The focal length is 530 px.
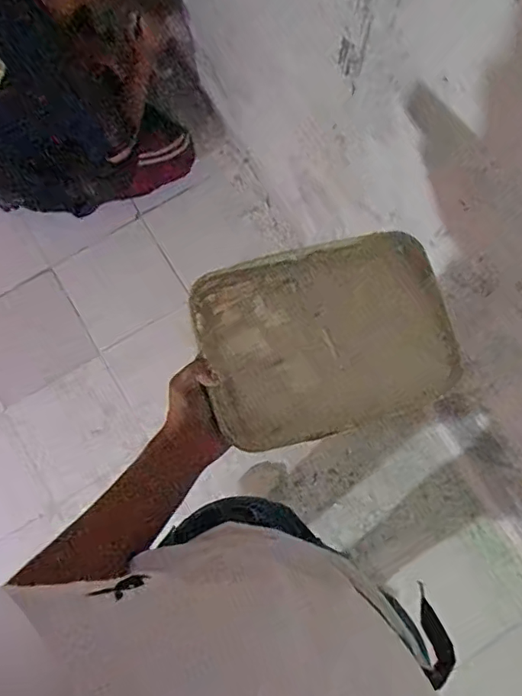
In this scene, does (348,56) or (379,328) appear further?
(348,56)

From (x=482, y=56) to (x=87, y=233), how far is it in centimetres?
106.7

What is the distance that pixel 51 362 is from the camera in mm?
1420

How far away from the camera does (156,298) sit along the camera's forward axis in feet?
5.137

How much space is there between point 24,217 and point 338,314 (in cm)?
100.8

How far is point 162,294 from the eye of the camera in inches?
61.47

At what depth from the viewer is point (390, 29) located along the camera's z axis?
676mm

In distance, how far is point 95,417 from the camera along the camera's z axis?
1485 millimetres

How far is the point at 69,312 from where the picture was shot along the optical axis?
1.400 meters

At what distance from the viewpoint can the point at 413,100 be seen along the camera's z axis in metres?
0.727

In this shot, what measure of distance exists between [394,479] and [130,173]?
3.335 ft

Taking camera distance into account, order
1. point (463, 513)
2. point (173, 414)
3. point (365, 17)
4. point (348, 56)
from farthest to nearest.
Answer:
point (463, 513) > point (348, 56) > point (365, 17) > point (173, 414)

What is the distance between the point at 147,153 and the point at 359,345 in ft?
3.025

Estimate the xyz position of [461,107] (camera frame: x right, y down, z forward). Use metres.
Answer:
(0.246, -0.296, 0.656)

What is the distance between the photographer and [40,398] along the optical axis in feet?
4.573

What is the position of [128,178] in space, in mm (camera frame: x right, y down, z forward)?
(-328, -420, 1321)

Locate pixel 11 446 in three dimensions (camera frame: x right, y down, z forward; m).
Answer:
(-0.642, 0.254, 1.375)

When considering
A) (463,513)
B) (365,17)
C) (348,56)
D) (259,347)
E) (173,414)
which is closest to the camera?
(173,414)

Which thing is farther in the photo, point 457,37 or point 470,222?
point 470,222

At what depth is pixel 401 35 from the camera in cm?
66.6

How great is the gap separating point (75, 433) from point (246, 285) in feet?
3.531

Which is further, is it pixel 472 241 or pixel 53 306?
pixel 53 306

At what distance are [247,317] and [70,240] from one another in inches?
38.02
